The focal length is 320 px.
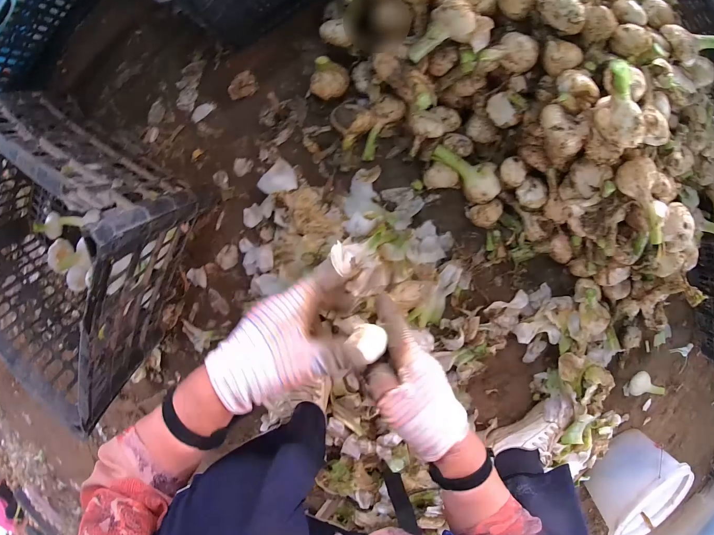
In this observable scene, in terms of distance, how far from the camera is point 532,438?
0.442m

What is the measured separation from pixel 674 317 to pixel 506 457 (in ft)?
1.746

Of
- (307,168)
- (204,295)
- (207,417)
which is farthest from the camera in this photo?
(204,295)

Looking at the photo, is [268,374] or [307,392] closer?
[268,374]

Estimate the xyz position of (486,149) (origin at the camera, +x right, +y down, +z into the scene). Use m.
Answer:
(0.183, -0.174, 0.412)

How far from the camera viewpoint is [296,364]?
243 mm

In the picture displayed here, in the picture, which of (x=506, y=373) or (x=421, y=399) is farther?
(x=506, y=373)

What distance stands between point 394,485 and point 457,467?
235 millimetres

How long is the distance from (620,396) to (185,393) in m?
0.806

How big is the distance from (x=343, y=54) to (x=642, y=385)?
0.846 metres

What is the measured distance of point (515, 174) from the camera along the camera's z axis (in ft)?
1.204

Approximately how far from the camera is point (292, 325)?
0.255 m

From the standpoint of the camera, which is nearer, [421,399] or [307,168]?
[421,399]

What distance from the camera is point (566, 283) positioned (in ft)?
1.518

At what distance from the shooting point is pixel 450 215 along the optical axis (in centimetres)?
45.0

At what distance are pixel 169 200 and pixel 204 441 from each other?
25.8 centimetres

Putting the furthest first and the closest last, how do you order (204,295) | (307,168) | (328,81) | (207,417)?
(204,295) > (307,168) > (328,81) > (207,417)

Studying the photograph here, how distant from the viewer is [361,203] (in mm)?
433

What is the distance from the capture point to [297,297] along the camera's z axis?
270 millimetres

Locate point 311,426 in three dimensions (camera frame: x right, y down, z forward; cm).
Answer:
(-5.7, 18.5, 33.9)

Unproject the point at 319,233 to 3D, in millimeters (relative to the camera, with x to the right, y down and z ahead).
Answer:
(-51, -46, 428)

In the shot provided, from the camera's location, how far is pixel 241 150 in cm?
42.8

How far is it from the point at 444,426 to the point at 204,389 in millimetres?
213
